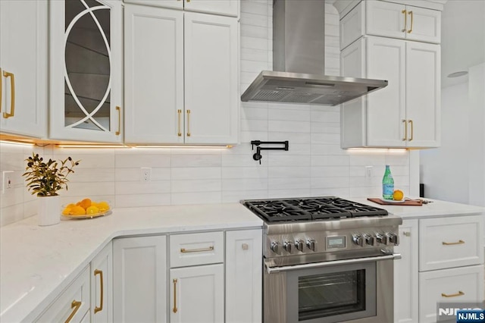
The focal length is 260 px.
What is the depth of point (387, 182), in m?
2.340
